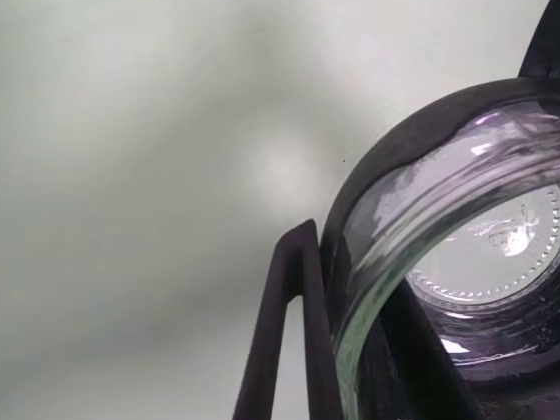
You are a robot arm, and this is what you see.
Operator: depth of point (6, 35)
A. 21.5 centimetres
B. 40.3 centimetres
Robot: A
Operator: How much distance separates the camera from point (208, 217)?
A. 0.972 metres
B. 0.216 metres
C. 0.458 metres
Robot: B
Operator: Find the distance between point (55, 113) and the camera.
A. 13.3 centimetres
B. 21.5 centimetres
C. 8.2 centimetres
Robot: B
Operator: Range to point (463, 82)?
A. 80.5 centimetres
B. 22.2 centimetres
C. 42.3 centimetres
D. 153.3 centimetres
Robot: B
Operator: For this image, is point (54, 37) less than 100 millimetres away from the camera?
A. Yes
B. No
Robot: B
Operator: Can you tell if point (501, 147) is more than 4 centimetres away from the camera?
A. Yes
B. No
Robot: A
